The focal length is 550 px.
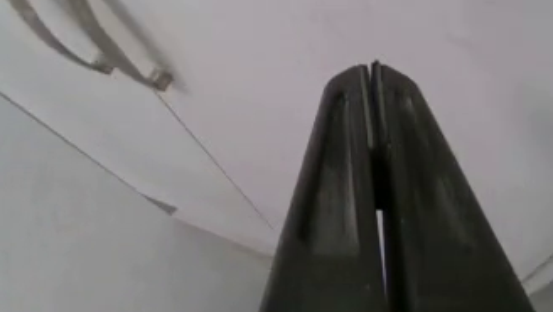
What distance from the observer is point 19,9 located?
0.285 meters

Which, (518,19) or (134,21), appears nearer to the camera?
(518,19)

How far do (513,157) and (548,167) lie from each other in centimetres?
1.5

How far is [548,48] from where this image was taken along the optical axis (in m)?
0.154

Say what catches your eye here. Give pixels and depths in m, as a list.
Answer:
- handles (83, 24): 0.271 m

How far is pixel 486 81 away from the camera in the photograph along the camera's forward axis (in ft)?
0.610

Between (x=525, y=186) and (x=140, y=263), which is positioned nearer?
(x=525, y=186)

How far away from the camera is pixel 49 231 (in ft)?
3.608

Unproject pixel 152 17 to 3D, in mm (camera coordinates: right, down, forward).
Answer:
(-57, -64, 259)

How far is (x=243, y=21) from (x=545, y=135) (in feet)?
0.414

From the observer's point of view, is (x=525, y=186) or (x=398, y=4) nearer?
(x=398, y=4)

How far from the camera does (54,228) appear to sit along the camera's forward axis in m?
1.100

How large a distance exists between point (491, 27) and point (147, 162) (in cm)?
50.5

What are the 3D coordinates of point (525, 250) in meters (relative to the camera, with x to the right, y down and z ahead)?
(0.156, 0.059, 0.340)

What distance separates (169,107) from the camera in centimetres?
38.2

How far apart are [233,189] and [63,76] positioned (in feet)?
0.668

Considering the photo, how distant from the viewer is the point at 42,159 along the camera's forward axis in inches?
45.68

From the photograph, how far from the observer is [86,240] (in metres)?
1.077
